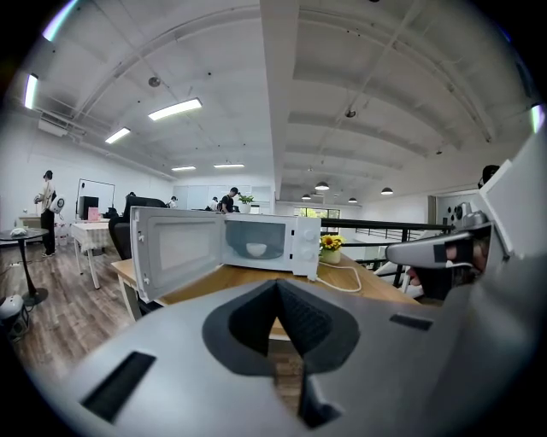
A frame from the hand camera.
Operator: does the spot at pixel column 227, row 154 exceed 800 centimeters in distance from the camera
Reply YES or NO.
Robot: NO
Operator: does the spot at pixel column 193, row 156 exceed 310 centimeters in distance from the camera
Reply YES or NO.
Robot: YES
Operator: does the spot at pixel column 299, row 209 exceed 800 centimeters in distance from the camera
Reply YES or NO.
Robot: NO
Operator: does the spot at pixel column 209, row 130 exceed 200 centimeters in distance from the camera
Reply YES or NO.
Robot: YES
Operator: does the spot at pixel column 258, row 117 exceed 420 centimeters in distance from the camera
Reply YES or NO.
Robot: NO
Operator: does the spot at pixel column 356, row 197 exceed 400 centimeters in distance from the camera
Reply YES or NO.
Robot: YES
